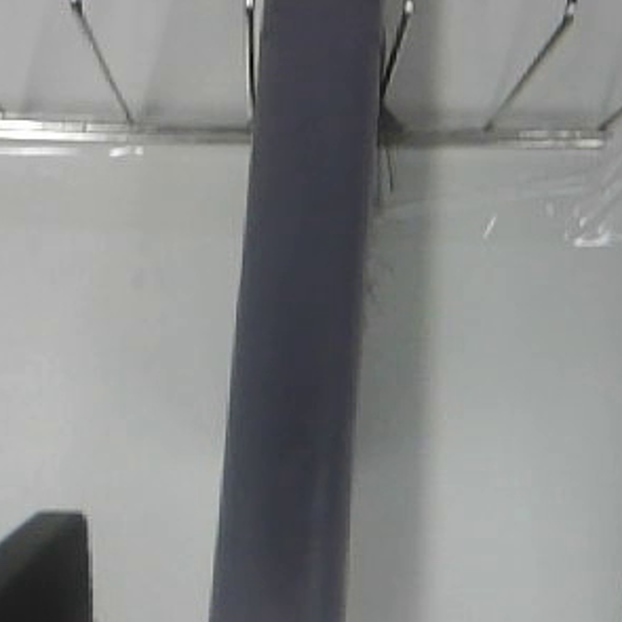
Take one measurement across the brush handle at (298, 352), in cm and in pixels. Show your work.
True size ≈ 2.9 cm
Opposite edges: (236, 347), (360, 357)
Apparent size = √((360 − 236)² + (357 − 347)²) = 124 px
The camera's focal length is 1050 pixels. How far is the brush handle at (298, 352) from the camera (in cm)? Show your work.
Depth = focal length × true size / apparent size = 1050 × 2.9 / 124 = 24.6 cm
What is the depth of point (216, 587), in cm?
23.6
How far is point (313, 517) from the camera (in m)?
0.233
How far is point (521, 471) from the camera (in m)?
0.334
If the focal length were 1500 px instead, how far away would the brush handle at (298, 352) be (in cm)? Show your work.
Depth = focal length × true size / apparent size = 1500 × 2.9 / 124 = 35.1 cm
